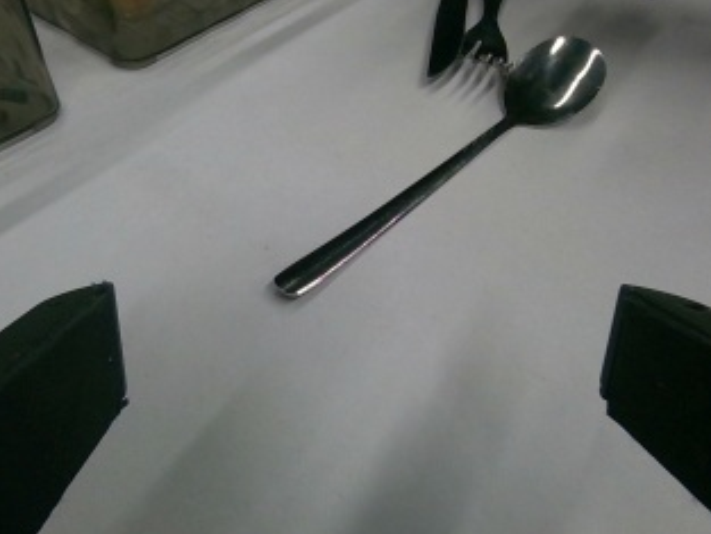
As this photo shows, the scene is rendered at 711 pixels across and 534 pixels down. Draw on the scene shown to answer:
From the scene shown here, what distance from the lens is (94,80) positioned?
0.604 feet

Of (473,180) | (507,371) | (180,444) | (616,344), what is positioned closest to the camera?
(616,344)

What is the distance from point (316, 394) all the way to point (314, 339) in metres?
0.016

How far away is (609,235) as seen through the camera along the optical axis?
183 millimetres

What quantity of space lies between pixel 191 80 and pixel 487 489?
0.584ft

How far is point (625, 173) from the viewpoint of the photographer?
0.206m

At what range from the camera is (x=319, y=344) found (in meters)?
0.135

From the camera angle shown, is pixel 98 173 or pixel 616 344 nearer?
pixel 616 344

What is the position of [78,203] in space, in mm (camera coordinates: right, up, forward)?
(-88, 20, 149)

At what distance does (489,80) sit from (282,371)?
0.171 metres

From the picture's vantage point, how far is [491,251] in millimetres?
167

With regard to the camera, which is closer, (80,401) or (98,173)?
(80,401)

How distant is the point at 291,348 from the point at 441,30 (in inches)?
7.33

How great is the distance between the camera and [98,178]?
0.511 feet

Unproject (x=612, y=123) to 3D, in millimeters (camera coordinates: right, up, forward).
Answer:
(113, 63, 226)

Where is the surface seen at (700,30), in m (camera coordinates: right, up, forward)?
(0.200, 0.138, 0.302)

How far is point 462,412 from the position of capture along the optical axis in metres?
0.132

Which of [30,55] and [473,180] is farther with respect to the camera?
[473,180]

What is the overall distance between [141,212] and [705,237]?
0.200 metres

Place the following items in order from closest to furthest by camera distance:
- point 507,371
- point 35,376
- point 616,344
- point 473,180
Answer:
point 35,376, point 616,344, point 507,371, point 473,180

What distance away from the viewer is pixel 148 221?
0.489ft

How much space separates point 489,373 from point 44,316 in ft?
0.367

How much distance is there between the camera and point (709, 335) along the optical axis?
71 mm
